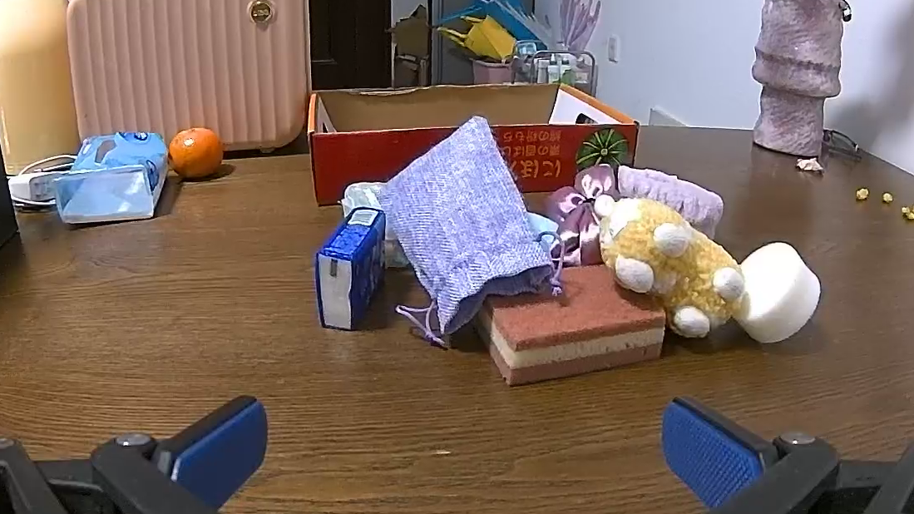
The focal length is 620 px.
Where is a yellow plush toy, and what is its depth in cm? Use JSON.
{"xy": [657, 254], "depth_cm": 33.5}
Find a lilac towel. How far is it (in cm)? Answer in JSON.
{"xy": [708, 206], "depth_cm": 46.7}
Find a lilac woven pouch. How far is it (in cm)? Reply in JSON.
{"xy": [453, 210], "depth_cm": 37.3}
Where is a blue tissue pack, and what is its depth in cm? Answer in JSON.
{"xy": [116, 176], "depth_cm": 50.9}
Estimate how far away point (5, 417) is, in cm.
27.3
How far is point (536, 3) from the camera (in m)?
3.014
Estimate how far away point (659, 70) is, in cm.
171.6
